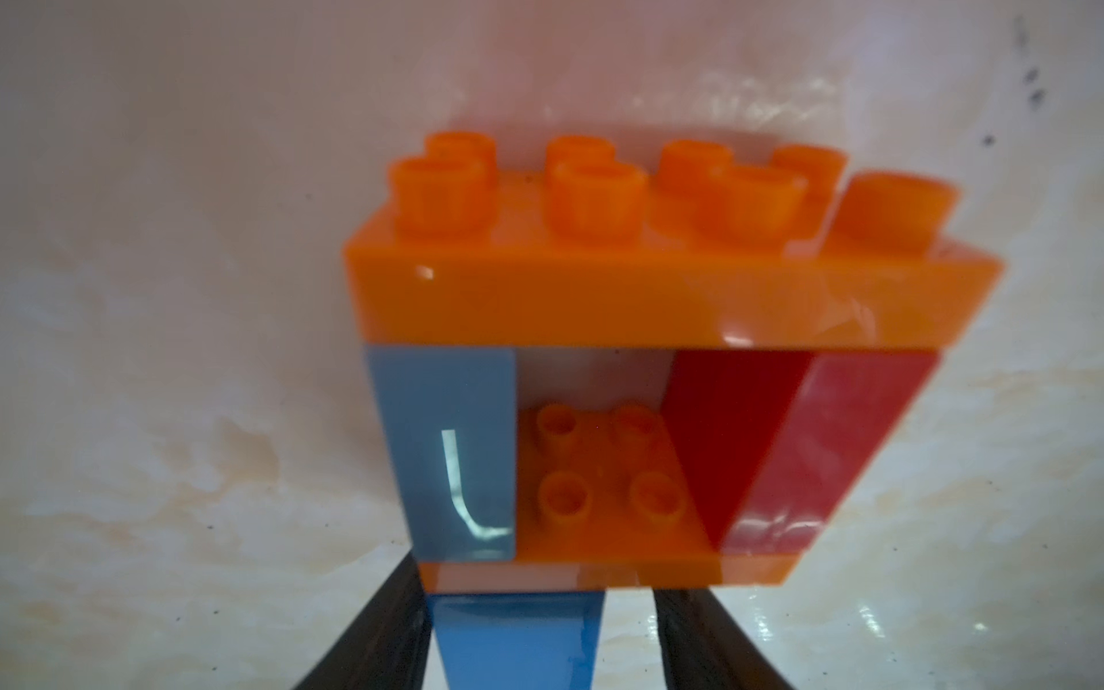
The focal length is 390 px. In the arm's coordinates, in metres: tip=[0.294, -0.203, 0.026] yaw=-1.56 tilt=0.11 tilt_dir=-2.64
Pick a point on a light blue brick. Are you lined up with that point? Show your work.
Light blue brick: at (512, 640)
Where the gripper would land: (544, 556)
Error right in the picture ≈ -0.008 m
Error up in the picture ≈ -0.005 m
Picture right, in the arm's axes = (cos(yaw), sin(yaw)) = (cos(-1.56), sin(-1.56)) = (0.011, -1.000)
Picture up, in the arm's axes = (-sin(yaw), cos(yaw)) = (1.000, 0.011)
Move = error right * picture right + error up * picture up = -0.008 * (0.011, -1.000) + (-0.005) * (1.000, 0.011) = (-0.005, 0.008) m
Target = tip + move = (0.294, -0.203) + (-0.005, 0.008) = (0.289, -0.195) m
Distance to move = sqrt((-0.005)^2 + 0.008^2) = 0.009 m
Lined up (within 0.02 m)? 0.009 < 0.02, so yes
